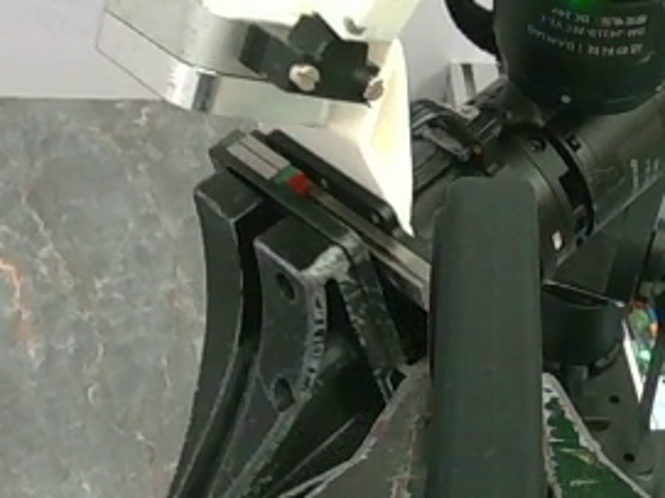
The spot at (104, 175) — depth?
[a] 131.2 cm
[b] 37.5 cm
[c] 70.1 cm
[c] 70.1 cm
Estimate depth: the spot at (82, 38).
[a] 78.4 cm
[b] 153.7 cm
[a] 78.4 cm
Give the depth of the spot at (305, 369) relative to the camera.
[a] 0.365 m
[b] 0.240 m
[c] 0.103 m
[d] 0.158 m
[b] 0.240 m
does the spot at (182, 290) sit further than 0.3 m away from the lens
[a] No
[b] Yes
[b] Yes
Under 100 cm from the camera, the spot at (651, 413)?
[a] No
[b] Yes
[b] Yes
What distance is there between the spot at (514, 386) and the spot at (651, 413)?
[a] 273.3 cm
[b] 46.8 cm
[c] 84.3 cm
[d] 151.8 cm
[b] 46.8 cm
